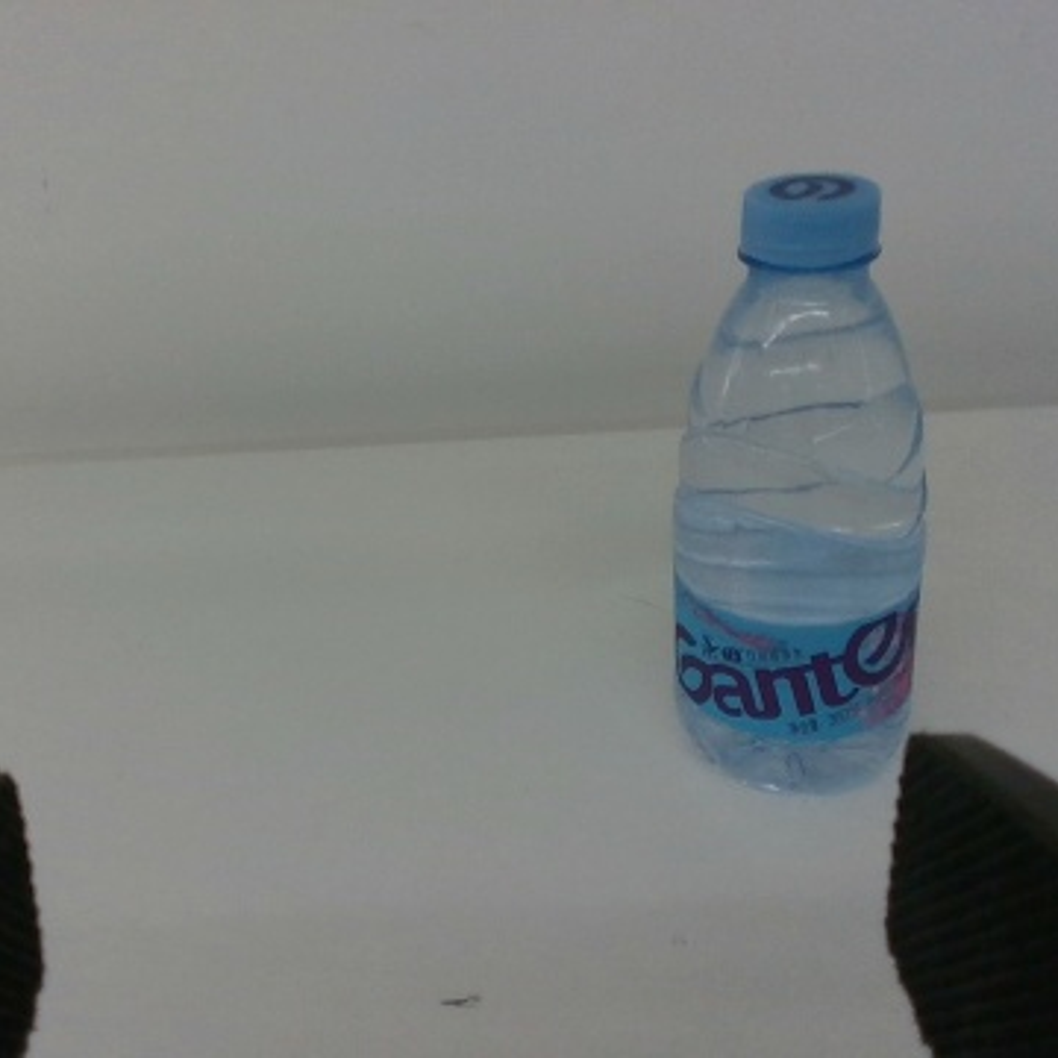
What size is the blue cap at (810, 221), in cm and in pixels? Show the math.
Real size ≈ 3.0 cm
Endpoints: (742, 221), (877, 221)
Size in the image = 877 − 742 = 135 px
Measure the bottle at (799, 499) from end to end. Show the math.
Real size ≈ 15.9 cm
Endpoints: (799, 174), (799, 789)
Size in the image = 789 − 174 = 615 px
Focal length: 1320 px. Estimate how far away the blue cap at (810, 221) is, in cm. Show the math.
Depth = focal length × real size / size in the image = 1320 × 3.0 / 135 = 29.3 cm
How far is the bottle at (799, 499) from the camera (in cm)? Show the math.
Depth = focal length × real size / size in the image = 1320 × 15.9 / 615 = 34.1 cm
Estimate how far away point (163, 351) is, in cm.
65.1
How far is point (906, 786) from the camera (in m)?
0.12
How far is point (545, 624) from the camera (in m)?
0.47
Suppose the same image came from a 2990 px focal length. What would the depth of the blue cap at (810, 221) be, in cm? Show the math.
Depth = focal length × real size / size in the image = 2990 × 3.0 / 135 = 66.4 cm
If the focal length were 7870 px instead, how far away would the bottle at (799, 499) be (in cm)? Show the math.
Depth = focal length × real size / size in the image = 7870 × 15.9 / 615 = 203.5 cm
